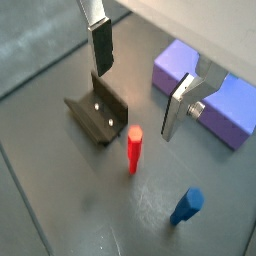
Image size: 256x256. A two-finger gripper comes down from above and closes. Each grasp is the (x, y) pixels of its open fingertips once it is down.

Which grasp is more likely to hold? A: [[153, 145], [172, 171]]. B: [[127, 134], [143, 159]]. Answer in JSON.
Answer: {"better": "B", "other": "misses"}

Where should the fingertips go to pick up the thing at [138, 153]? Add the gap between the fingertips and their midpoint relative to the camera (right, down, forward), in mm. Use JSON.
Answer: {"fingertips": [[121, 145], [147, 149]], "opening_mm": 43, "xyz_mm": [15, 24, 260]}

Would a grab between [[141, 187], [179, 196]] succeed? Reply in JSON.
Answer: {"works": false, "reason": "finger_hits_object"}

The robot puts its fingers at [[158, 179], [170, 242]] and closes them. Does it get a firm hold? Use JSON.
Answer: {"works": false, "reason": "misses"}

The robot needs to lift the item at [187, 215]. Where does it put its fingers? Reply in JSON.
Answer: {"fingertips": [[176, 189], [198, 225]]}

